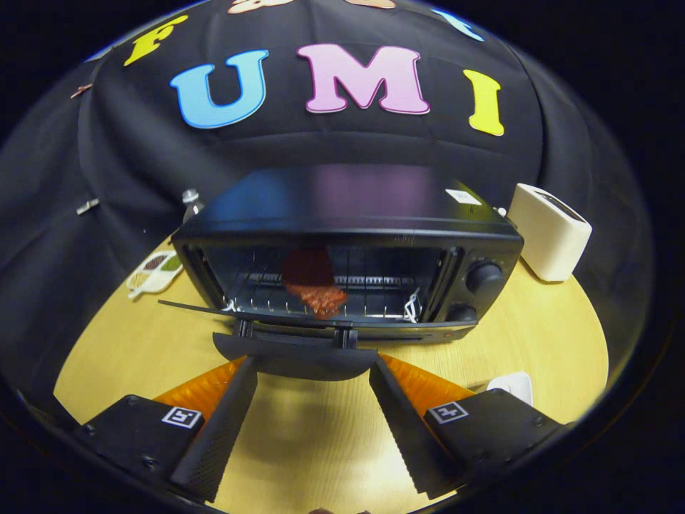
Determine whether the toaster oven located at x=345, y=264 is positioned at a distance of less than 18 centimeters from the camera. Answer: No
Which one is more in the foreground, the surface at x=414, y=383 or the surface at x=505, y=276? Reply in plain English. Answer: That's the surface at x=414, y=383.
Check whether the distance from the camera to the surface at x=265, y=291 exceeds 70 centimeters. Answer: No
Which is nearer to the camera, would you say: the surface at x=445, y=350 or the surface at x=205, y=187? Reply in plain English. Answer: It looks like the surface at x=445, y=350 is nearer.
